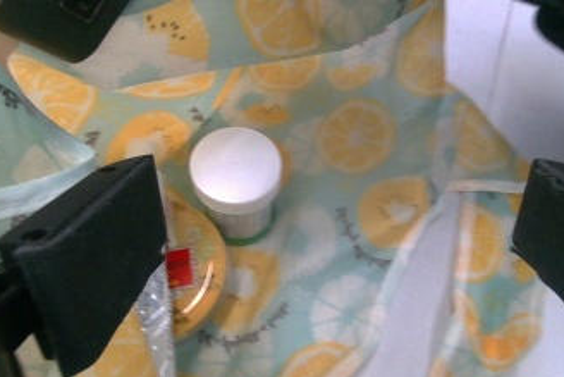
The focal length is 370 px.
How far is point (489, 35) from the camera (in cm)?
31.4
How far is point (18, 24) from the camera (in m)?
0.094
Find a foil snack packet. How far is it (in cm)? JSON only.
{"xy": [157, 321], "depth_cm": 15.0}
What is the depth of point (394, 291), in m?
0.206
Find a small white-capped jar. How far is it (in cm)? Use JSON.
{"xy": [236, 179], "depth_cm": 17.4}
